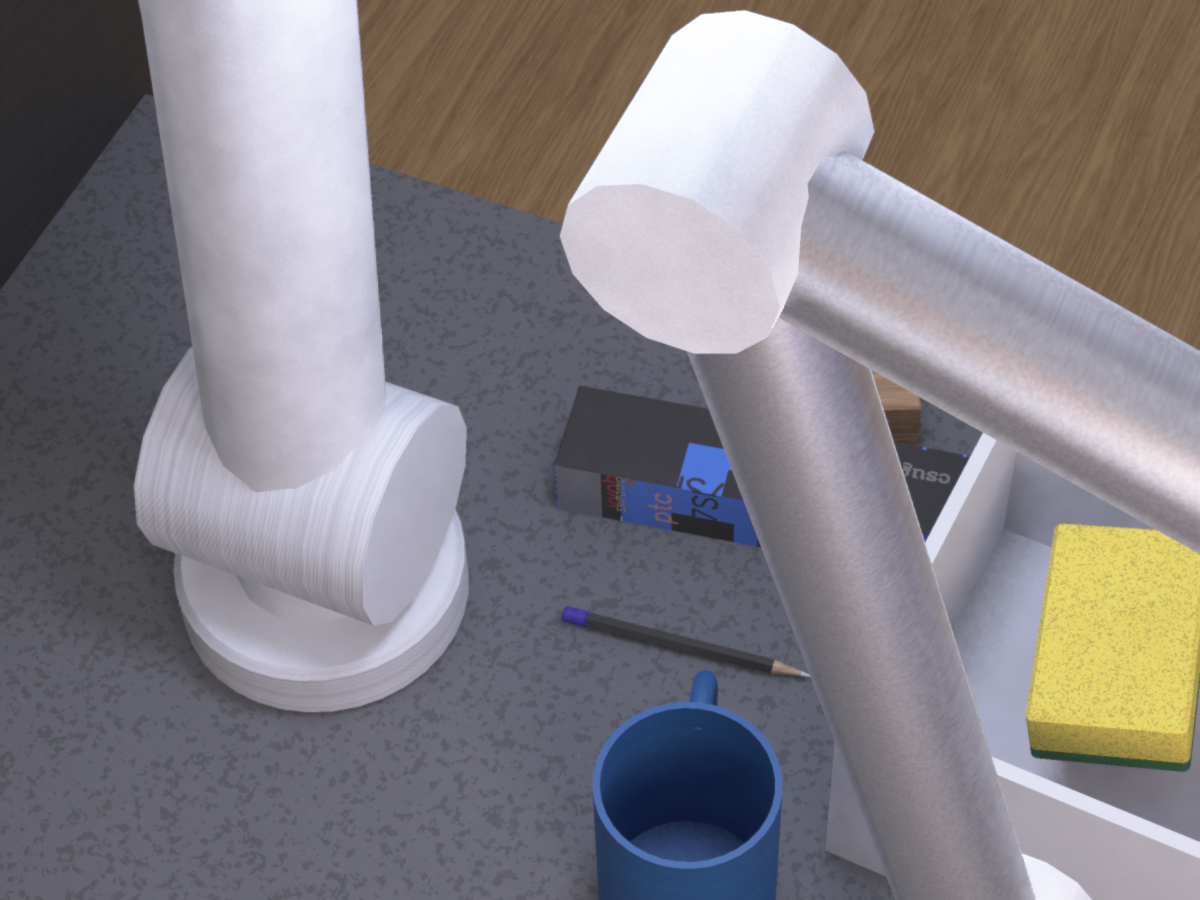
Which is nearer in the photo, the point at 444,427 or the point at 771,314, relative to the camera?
the point at 771,314

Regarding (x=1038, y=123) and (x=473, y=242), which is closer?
(x=473, y=242)

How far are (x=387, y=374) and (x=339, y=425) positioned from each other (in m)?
0.229

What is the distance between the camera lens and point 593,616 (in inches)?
48.30

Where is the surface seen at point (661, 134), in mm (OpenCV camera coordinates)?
(15, -75, 625)

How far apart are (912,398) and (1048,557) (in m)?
0.099

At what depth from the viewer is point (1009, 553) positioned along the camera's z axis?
1.247 meters

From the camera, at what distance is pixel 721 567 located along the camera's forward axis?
125.0 centimetres

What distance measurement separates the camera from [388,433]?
1121 millimetres

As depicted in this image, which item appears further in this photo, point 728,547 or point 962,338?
point 728,547

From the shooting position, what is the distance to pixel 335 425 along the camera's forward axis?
1096 mm

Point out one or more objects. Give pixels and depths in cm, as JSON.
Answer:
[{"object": "mug", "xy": [687, 805], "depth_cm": 115.3}, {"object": "sponge", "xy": [1117, 650], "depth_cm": 109.8}]

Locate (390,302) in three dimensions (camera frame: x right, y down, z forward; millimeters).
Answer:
(-108, -76, 1354)

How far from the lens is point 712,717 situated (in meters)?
1.090

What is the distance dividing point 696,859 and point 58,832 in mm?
285

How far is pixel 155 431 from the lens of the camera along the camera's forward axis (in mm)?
1135

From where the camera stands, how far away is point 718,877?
1053mm

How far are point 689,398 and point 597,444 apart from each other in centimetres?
8.1
